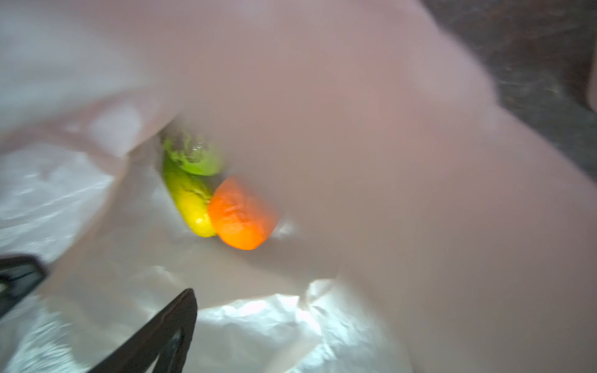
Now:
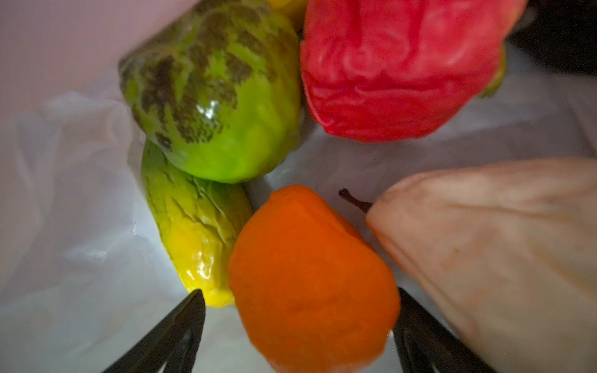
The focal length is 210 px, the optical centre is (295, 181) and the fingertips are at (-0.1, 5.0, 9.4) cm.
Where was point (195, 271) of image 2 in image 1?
[192, 215]
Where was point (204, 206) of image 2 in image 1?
[195, 185]
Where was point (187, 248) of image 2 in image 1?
[188, 204]
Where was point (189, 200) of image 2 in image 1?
[188, 182]
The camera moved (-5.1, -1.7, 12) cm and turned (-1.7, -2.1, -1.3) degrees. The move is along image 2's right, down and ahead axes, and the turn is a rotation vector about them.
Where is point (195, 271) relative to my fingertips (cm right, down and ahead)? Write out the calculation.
In image 1: (192, 215)
Lens distortion: small
Without the rotation = (192, 215) rotated by (1.7, 2.1, 1.3) degrees = (201, 206)
Shift in y = 206 - 271 = -65 px
Pixels from centre = 206 - 181 = 25 px
Depth = (focal length * move down - pixels from centre * move ahead) / shift = (210 * (-1.7) - 25 * 12) / (-65) = (-357 - 300) / (-65) = -657 / (-65) = 10.1 cm
Right of the camera ≈ -4.8 cm
Down from the camera ≈ 4.1 cm
From the fingertips = (right, down, depth) - fingertips = (-4.8, 4.1, 10.1) - (-0.1, 5.0, 9.4) = (-4.7, -0.9, 0.7) cm
If I closed now, would that point be between the fingertips? maybe
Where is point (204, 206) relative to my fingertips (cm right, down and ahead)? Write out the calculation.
In image 1: (195, 185)
Lens distortion: small
Without the rotation = (195, 185) rotated by (1.7, 2.1, 1.3) degrees = (204, 177)
Shift in y = 177 - 206 = -29 px
Pixels from centre = 177 - 181 = -4 px
Depth = (focal length * move down - pixels from centre * move ahead) / shift = (210 * (-1.7) - (-4) * 12) / (-29) = (-357 - (-48)) / (-29) = -309 / (-29) = 10.7 cm
Right of the camera = (x - centre x) * depth / focal length = (204 - 295) * 10.7 / 210 = -4.6 cm
Down from the camera = (y - centre y) * depth / focal length = (206 - 181) * 10.7 / 210 = 1.3 cm
From the fingertips = (right, down, depth) - fingertips = (-4.6, 1.3, 10.7) - (-0.1, 5.0, 9.4) = (-4.5, -3.7, 1.3) cm
If I closed now, would that point be between the fingertips? no
